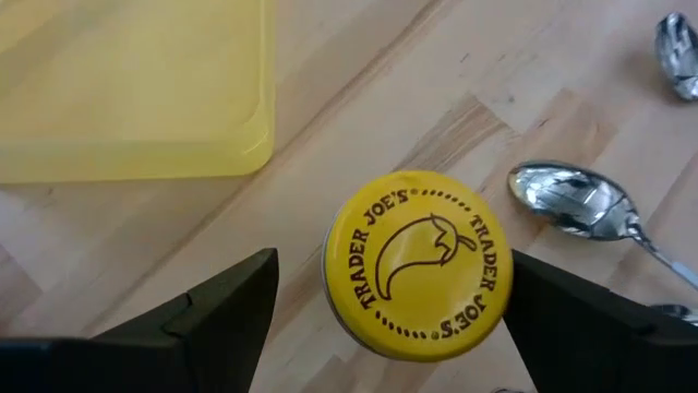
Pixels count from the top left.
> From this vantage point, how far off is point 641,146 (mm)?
Somewhere near 216 mm.
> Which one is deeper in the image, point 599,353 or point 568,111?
It's point 568,111.
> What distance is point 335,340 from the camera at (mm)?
183 mm.
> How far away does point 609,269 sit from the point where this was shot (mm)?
Close to 197 mm.
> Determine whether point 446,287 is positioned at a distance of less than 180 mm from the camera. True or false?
True
